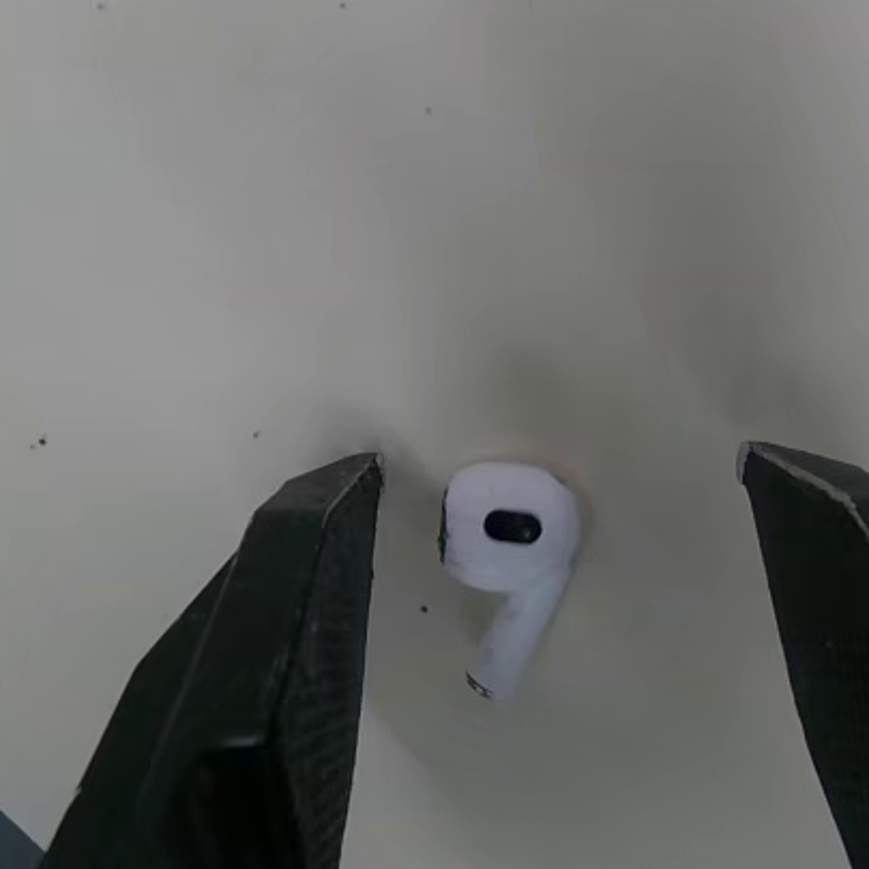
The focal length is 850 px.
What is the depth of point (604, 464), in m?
0.107
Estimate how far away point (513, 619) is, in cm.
10.8
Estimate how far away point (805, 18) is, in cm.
9.4
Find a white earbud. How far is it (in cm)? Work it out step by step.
Pixel: (509, 518)
Edges: (458, 581), (567, 581)
Span in the image = 567 − 458 = 109 px
Physical span ≈ 1.4 cm
Distance from the camera = focal length × physical span ÷ span in the image = 850 × 1.4 ÷ 109 = 10.9 cm
